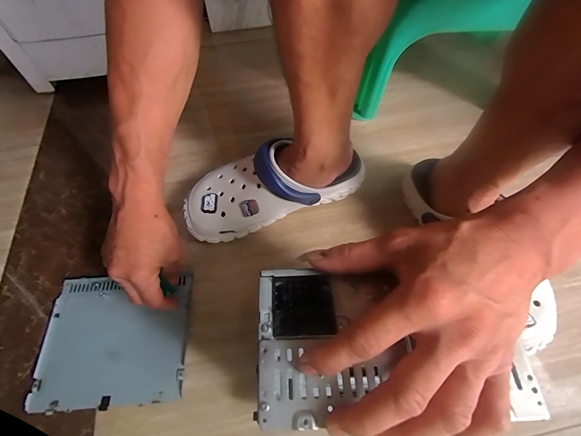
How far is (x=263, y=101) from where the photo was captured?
2.003ft

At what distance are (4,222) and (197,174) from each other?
0.962 feet

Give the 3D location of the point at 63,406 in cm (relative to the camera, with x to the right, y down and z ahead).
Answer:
(-25.9, 21.6, 34.9)

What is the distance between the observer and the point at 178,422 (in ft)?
1.130

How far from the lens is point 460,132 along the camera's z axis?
54.8cm

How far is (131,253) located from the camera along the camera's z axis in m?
0.326

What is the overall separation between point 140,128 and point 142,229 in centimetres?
10.6

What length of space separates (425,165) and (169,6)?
0.375m

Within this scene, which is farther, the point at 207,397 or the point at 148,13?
the point at 207,397

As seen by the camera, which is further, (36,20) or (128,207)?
(36,20)

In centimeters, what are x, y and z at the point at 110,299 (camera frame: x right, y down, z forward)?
(-24.1, 10.9, 41.1)

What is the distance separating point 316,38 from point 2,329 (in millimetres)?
502

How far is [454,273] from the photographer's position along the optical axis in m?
0.171

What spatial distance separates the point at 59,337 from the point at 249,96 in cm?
51.3

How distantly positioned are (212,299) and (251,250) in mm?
86

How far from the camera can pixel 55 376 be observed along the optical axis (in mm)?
363

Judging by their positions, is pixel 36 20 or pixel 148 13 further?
pixel 36 20

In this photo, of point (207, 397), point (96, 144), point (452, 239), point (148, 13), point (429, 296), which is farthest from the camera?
point (96, 144)

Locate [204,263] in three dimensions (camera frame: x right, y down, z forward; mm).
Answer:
(-122, 66, 438)

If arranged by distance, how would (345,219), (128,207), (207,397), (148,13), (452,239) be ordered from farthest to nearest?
(345,219)
(207,397)
(128,207)
(148,13)
(452,239)

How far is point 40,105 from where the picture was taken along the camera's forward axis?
0.590 metres

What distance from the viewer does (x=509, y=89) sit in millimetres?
250

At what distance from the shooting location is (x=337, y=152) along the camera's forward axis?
1.263 ft
